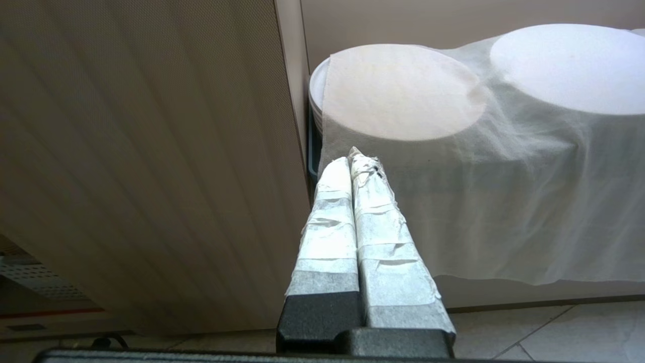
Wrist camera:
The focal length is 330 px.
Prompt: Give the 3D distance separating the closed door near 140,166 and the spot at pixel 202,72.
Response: Roughly 14.1 cm.

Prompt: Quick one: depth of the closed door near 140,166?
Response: About 34.4 cm.

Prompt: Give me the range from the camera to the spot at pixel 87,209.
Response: It's 39.2 cm away.

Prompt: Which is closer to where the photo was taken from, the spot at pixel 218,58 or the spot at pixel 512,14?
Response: The spot at pixel 218,58 is closer to the camera.

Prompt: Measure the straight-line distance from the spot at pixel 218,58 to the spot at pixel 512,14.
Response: approx 58.9 cm

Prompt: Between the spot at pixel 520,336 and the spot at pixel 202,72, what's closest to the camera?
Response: The spot at pixel 202,72.

